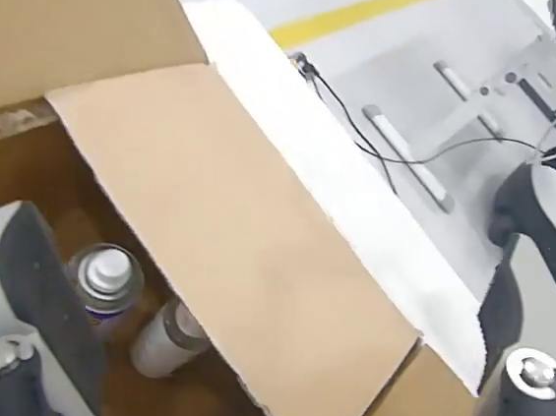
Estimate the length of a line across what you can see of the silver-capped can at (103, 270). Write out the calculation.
True size ≈ 4.5 cm
Edge pixels: (91, 245), (124, 313)
Size in pixels = sqrt((124 - 91)^2 + (313 - 245)^2) = 76 px
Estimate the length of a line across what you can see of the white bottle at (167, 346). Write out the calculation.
True size ≈ 3.7 cm
Edge pixels: (149, 322), (182, 366)
Size in pixels = sqrt((182 - 149)^2 + (366 - 322)^2) = 55 px
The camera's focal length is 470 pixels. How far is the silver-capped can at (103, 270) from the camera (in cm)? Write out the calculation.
Depth = focal length * true size / size in pixels = 470 * 4.5 / 76 = 27.8 cm
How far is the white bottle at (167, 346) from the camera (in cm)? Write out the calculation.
Depth = focal length * true size / size in pixels = 470 * 3.7 / 55 = 31.6 cm
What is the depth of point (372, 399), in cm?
26.5
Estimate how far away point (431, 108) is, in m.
2.01
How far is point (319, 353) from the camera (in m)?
0.25
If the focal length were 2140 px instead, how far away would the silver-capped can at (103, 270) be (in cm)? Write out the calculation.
Depth = focal length * true size / size in pixels = 2140 * 4.5 / 76 = 126.7 cm
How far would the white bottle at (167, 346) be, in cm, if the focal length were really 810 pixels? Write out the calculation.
Depth = focal length * true size / size in pixels = 810 * 3.7 / 55 = 54.5 cm
